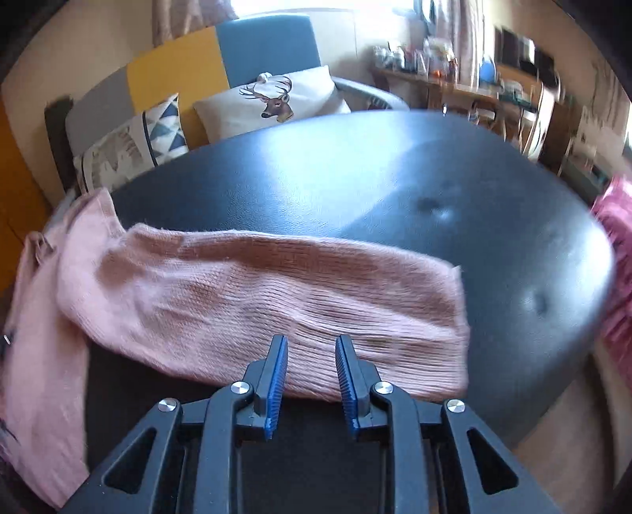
What is the depth value of the spot at (x=491, y=149)? Answer in centimeters.
Answer: Approx. 32.0 cm.
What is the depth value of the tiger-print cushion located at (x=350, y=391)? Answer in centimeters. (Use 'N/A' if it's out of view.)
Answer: N/A
